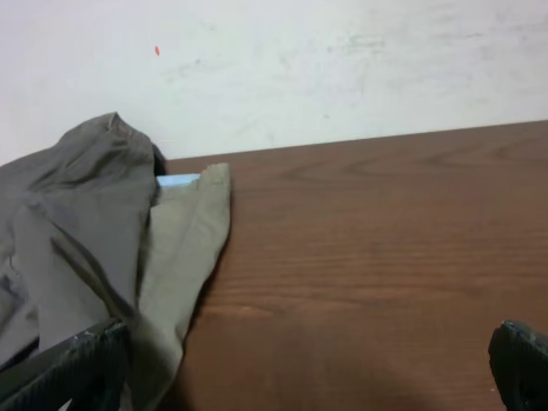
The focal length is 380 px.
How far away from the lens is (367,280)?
1.107ft

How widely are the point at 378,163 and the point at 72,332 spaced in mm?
422

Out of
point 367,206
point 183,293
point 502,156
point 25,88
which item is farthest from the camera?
point 25,88

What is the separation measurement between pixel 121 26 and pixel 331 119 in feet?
1.055

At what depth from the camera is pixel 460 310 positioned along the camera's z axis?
0.956 ft

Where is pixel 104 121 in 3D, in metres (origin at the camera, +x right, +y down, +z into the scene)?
(-0.214, -0.106, 0.509)

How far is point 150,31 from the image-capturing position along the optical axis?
0.545 m

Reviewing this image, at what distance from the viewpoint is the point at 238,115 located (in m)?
0.600

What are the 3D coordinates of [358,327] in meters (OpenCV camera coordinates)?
(0.067, 0.096, 0.295)

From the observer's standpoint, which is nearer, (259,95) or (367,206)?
(367,206)

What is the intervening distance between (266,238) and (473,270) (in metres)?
0.207

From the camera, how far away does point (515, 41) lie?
513 millimetres

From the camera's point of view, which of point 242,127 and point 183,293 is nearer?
point 183,293

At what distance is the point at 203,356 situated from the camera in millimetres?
300

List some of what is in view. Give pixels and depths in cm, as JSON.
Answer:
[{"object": "grey shorts", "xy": [40, 264], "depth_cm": 25.1}]

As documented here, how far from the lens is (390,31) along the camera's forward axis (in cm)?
52.0

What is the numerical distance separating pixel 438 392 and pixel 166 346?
0.638 feet

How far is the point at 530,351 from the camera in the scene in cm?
7.4
